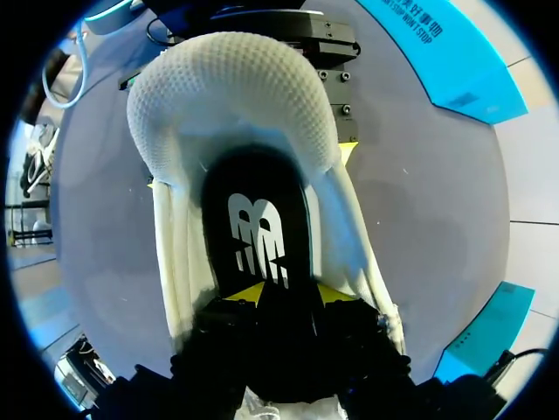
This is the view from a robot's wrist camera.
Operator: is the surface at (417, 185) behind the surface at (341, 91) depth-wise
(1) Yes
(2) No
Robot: 1
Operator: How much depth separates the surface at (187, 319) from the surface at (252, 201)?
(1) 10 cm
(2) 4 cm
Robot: 2
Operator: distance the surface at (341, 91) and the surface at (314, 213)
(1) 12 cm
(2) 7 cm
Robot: 2
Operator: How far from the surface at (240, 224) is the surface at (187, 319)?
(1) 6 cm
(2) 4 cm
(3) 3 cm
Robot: 1
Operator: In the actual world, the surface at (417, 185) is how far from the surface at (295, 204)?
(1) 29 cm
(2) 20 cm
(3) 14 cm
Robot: 3
